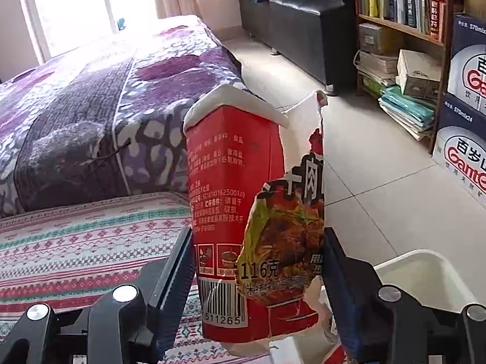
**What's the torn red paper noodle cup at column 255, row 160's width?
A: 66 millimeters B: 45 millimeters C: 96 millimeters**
B

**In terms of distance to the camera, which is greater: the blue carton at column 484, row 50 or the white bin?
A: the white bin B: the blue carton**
B

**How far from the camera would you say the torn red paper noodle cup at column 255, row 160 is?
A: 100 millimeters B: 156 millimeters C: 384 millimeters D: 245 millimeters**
A

